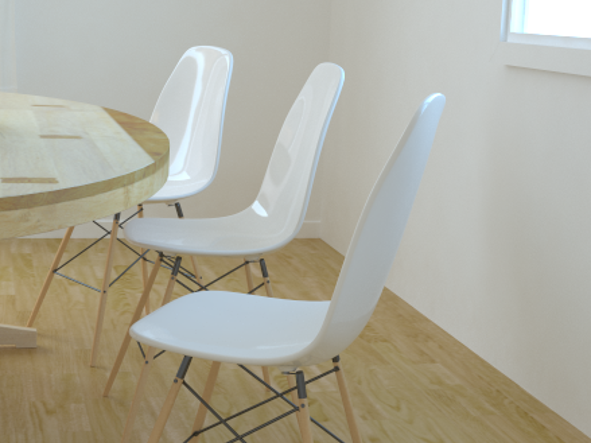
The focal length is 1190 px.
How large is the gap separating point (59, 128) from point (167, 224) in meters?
0.43

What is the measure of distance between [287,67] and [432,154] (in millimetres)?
1381

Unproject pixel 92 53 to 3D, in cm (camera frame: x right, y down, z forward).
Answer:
(-86, -72, 504)

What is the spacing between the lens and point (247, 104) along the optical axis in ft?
17.2

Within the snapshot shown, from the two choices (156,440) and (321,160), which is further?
(321,160)

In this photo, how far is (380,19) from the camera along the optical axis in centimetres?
461

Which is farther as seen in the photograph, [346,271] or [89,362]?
[89,362]

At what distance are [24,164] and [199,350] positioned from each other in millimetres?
499

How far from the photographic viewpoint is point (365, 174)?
479cm

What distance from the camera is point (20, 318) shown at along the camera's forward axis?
385 cm

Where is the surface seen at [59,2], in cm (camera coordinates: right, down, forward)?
(-99, -92, 498)

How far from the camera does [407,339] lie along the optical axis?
3822mm

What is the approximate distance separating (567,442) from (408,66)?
5.74 feet

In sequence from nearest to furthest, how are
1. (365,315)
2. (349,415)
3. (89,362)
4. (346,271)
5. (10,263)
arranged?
(346,271) < (365,315) < (349,415) < (89,362) < (10,263)

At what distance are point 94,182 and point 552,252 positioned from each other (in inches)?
62.8

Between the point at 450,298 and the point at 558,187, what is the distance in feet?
2.74

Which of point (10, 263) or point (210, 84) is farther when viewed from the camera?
point (10, 263)

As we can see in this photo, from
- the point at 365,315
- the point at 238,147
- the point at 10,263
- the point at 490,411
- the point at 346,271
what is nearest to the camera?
the point at 346,271

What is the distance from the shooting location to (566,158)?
3129mm

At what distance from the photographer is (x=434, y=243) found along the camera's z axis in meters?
4.05

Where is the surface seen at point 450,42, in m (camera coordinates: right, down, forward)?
(0.51, -0.59, 3.91)

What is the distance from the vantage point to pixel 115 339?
3.66 metres

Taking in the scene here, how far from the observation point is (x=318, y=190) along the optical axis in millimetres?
5407
